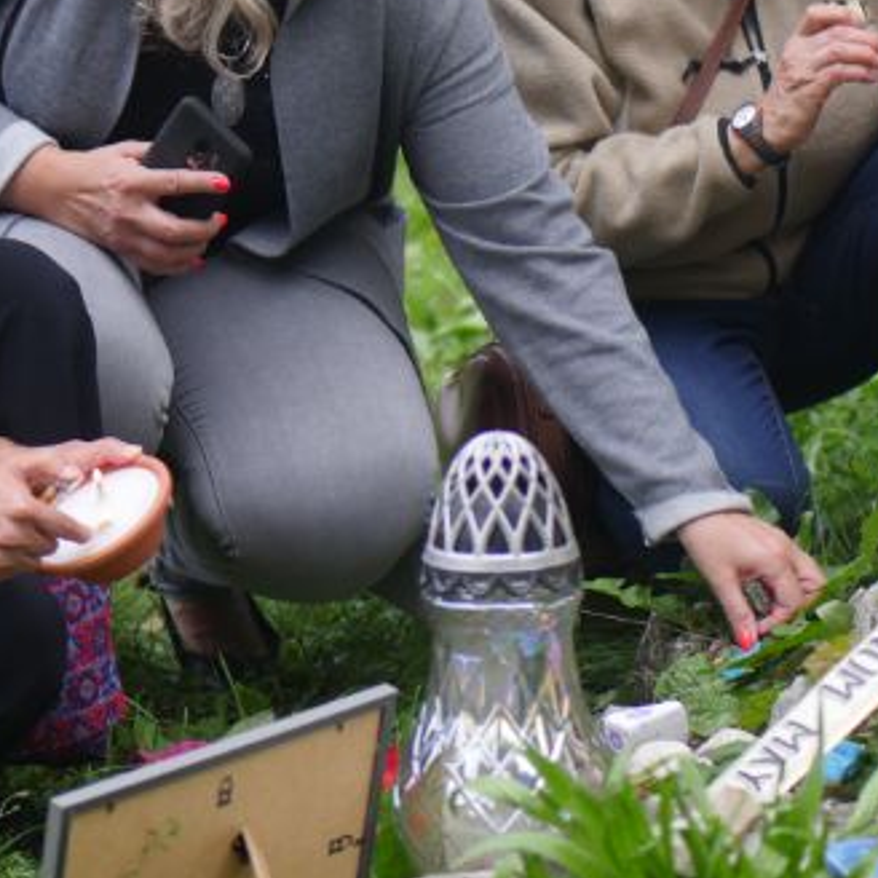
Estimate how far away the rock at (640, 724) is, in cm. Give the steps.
Edges: (600, 731), (689, 720)
Actual size: about 9.3 cm
Size in the image = sqrt((689 - 600)^2 + (731 - 720)^2) = 90 px
Focal length: about 3190 px
Depth = focal length * actual size / size in the image = 3190 * 9.3 / 90 = 329.6 cm
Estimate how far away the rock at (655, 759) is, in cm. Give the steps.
Edges: (625, 762), (696, 757)
Actual size: about 6.8 cm
Size in the image = sqrt((696 - 625)^2 + (762 - 757)^2) = 71 px
Depth = focal length * actual size / size in the image = 3190 * 6.8 / 71 = 305.5 cm
